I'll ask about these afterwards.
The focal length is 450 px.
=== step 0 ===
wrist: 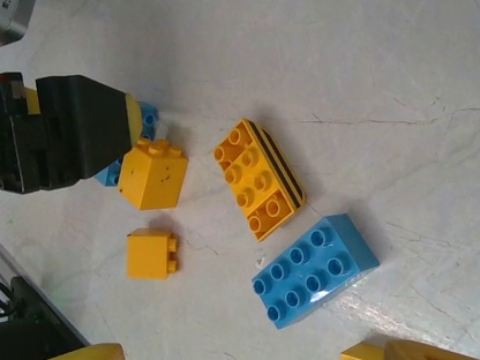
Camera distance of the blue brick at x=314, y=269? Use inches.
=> 8.8
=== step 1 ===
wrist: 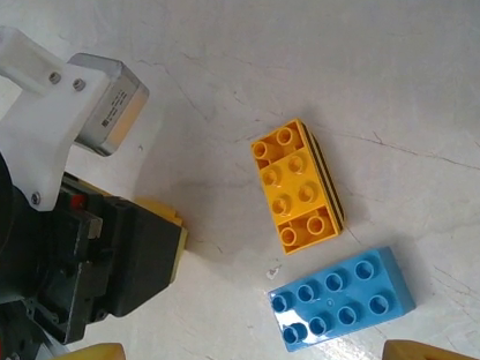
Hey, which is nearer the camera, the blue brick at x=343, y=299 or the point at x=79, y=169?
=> blue brick at x=343, y=299
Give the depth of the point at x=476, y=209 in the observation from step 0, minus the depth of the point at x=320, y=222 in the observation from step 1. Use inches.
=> -1.3
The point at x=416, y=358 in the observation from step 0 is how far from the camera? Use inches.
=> 3.1
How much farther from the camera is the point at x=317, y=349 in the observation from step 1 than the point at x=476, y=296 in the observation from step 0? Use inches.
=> 1.8
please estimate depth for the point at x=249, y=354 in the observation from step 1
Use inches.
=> 10.2
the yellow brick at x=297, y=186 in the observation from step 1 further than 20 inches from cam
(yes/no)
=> no
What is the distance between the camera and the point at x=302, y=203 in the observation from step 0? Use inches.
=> 9.5
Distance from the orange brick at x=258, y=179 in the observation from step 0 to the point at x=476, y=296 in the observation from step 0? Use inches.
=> 4.6
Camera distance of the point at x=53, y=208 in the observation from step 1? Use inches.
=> 8.1
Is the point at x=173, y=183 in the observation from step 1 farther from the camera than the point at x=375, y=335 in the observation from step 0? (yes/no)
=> yes
